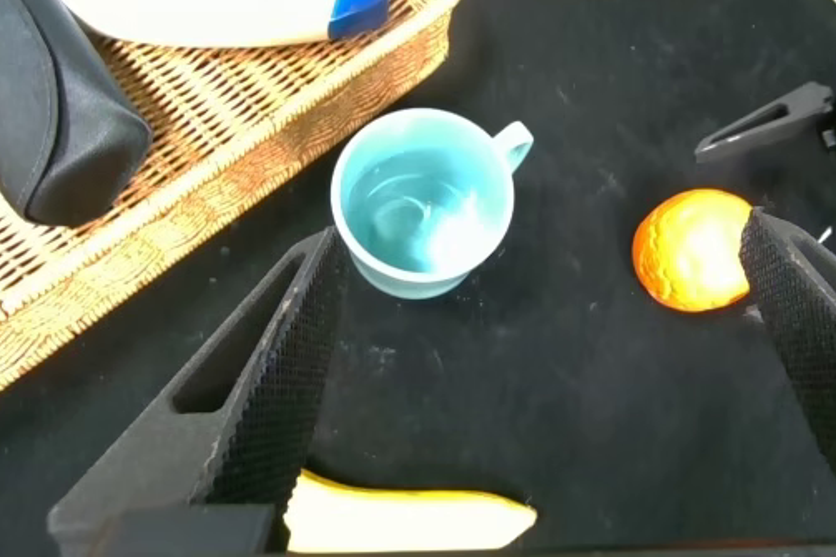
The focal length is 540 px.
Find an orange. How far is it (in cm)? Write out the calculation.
Location: (685, 243)
Opposite edges: (690, 311), (692, 190)
Size in pixels = √((692 − 690)² + (311 − 190)²) = 121 px
Physical size ≈ 6.9 cm
Depth = focal length × physical size ÷ size in pixels = 540 × 6.9 ÷ 121 = 30.8 cm
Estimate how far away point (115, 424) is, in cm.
27.1
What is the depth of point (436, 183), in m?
0.307
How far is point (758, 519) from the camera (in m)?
0.329
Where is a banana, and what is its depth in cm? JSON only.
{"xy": [341, 517], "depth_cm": 25.8}
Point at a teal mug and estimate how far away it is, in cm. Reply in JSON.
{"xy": [422, 173], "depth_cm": 29.8}
